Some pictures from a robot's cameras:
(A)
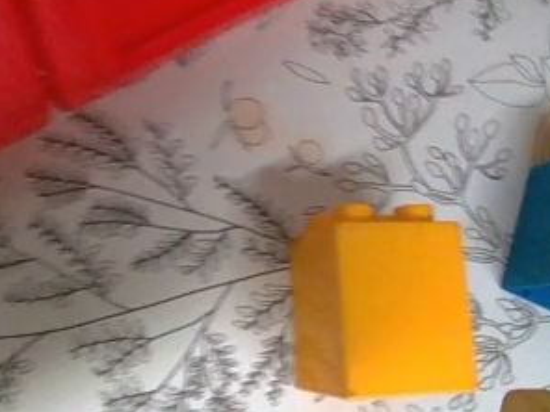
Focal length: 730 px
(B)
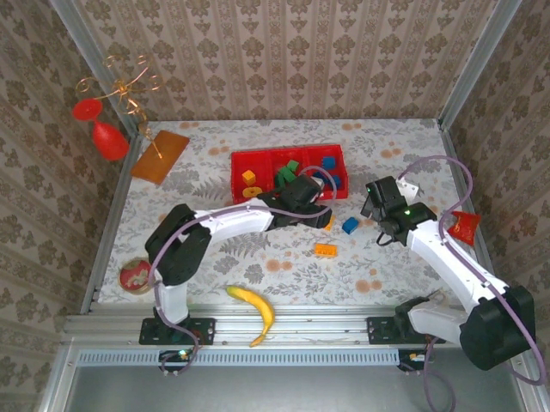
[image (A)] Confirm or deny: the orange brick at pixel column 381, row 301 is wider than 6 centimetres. nope
